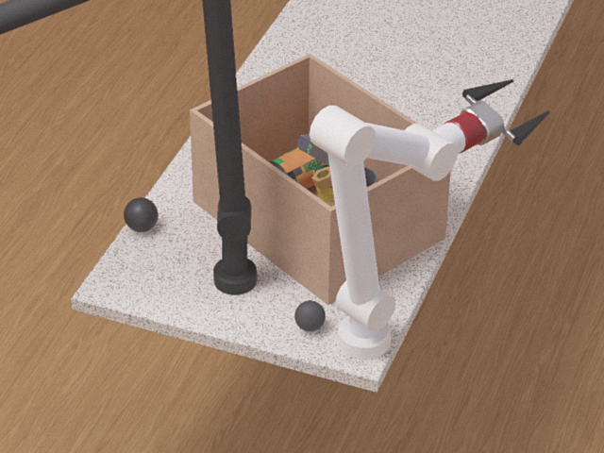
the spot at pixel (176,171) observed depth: 3.62 m
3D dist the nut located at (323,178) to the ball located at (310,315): 0.27 m
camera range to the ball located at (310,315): 3.21 m
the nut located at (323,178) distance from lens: 3.31 m
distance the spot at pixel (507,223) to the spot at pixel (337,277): 1.29 m
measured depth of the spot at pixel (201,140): 3.41 m
